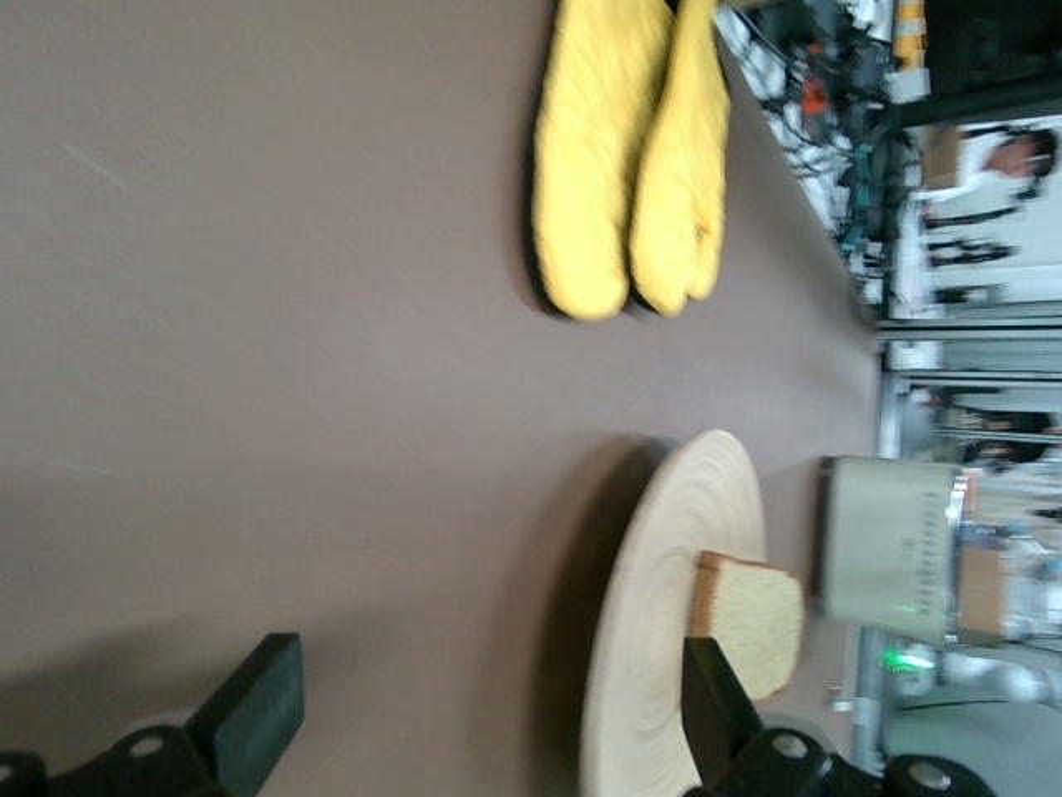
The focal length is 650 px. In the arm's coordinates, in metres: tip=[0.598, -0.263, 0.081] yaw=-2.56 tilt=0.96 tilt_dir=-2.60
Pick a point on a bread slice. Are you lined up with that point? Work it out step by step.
Bread slice: at (747, 601)
Going straight down, the gripper lands at: (293, 578)
Offset right in the image ≈ 0.321 m
Offset up in the image ≈ -0.116 m
Image right, in the arm's axes = (cos(yaw), sin(yaw)) = (cos(-2.56), sin(-2.56)) = (-0.836, -0.549)
Image up, in the arm's axes = (-sin(yaw), cos(yaw)) = (0.549, -0.836)
Move = offset right × image right + offset up × image up = 0.321 × (-0.836, -0.549) + (-0.116) × (0.549, -0.836) = (-0.332, -0.079) m
Target = tip + move = (0.598, -0.263) + (-0.332, -0.079) = (0.266, -0.342) m
Distance to move = √((-0.332)² + (-0.079)²) = 0.341 m
Lined up (within 0.02 m)? 0.341 ≥ 0.02, so no
